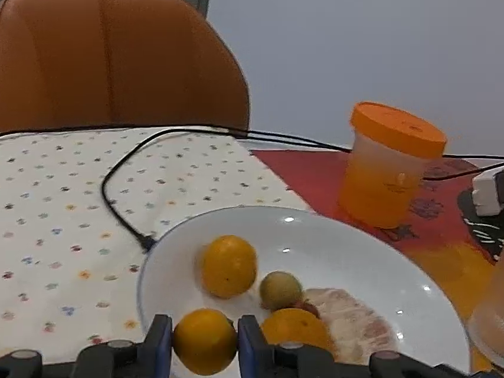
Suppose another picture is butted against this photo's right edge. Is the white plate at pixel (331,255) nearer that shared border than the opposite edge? yes
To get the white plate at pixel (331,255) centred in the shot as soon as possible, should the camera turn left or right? right
